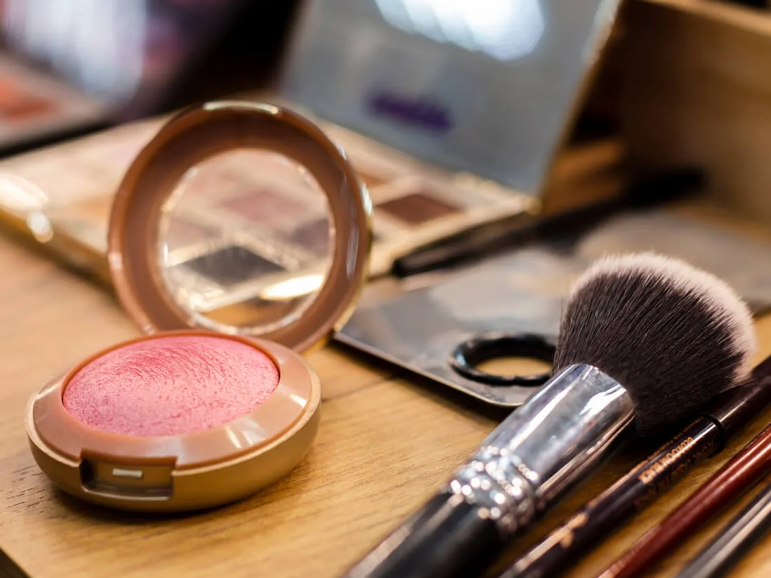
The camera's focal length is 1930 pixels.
1. Judge whether the dark red brush handle located at (663,541) lies more than 10 in away from the camera.
Yes
2. Between the makeup compact located at (211,313) and the makeup brush located at (518,472), which is nearer the lens? Answer in a sentence.
That's the makeup brush.
3. Tell me the distance between the makeup compact located at (211,313) and the makeup brush located at (518,472). Answer in a sentence.
I'd say 5.1 in.
4. I'm wondering how far the eyeshadow palette located at (229,203) is from the dark red brush handle located at (663,541). Answer in a sentence.
That's roughly 7.6 in.
5. Please estimate how far the spot at pixel (702,175) lies from the spot at pixel (747,417). Answer in a sentence.
They're about 7.1 in apart.
